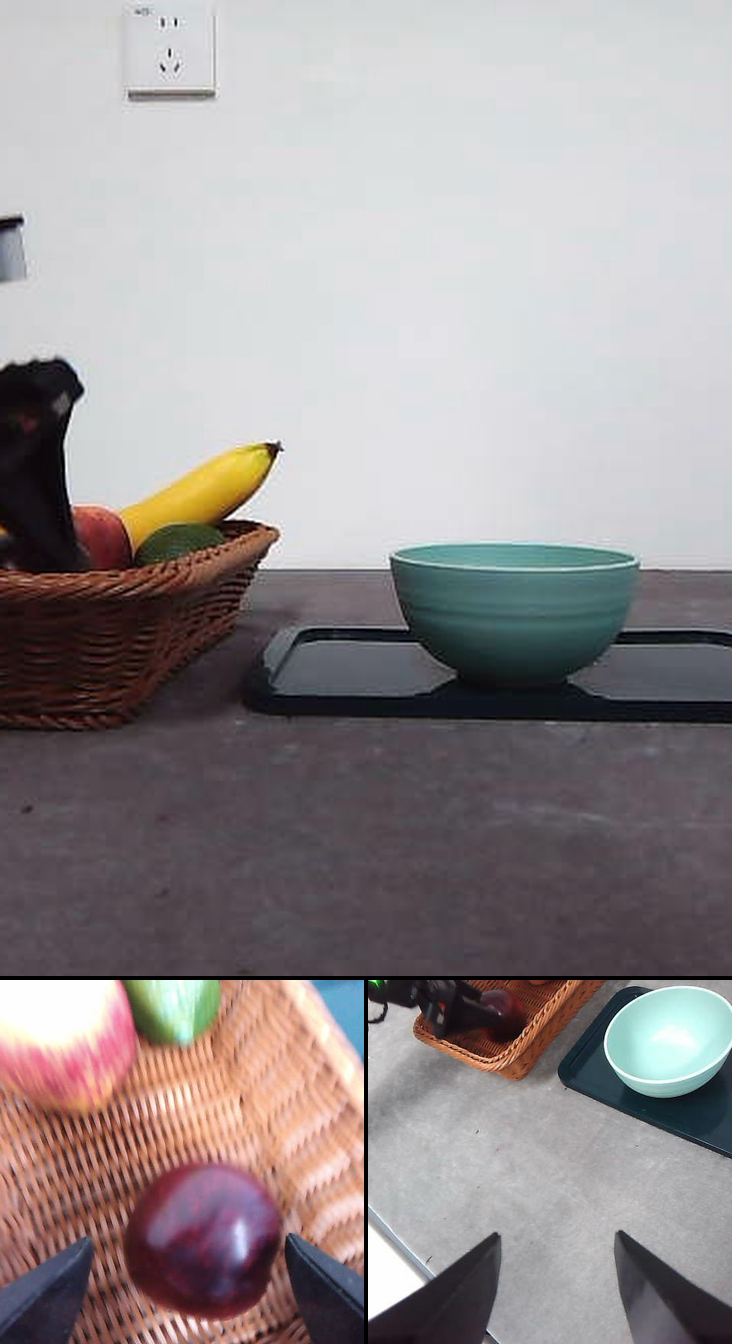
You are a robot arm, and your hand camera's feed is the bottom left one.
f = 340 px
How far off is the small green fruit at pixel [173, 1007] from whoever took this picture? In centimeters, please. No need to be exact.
It's roughly 17 cm from the lens.
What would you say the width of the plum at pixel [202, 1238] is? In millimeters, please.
Probably around 56 mm.
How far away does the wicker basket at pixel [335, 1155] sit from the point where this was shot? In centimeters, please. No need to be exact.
Somewhere near 16 cm.
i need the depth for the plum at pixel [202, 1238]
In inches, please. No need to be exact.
Looks like 5 in.
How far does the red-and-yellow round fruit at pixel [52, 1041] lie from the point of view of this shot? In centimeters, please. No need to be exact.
Depth: 14 cm.
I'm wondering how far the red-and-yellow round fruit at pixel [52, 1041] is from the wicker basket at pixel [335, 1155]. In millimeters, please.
I get 129 mm.
